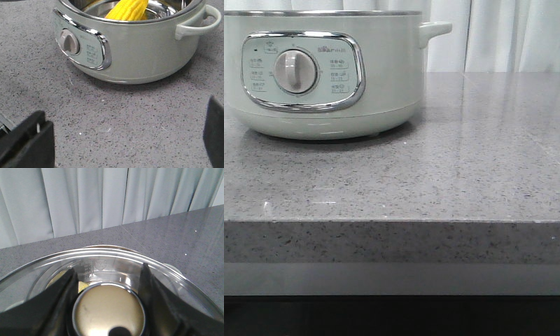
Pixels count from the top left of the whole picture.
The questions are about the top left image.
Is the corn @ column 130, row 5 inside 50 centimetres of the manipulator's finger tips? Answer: yes
